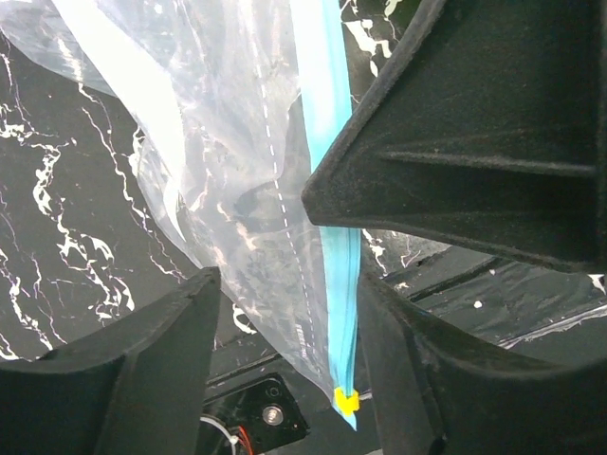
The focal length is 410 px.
> For this image, is the camera closer to the surface at x=197, y=318 or not, when compared with the surface at x=570, y=246? Reply YES or NO.
NO
> Please give distance of the surface at x=395, y=90 from the surface at x=570, y=246.
~0.050m
> Relative to the camera, is the surface at x=108, y=310 nearer than the surface at x=569, y=221? Reply YES or NO.
NO
> Find the depth of the surface at x=26, y=156.
~0.376m
> Work out which of the surface at x=427, y=397 and the surface at x=395, y=90 is closer to the camera.
the surface at x=427, y=397
> What's the straight distance from the surface at x=569, y=221 over to the surface at x=427, y=397?
~0.053m
> If you measured straight from the surface at x=197, y=318 to the surface at x=108, y=310 with a ruler, what would you get?
~0.335m
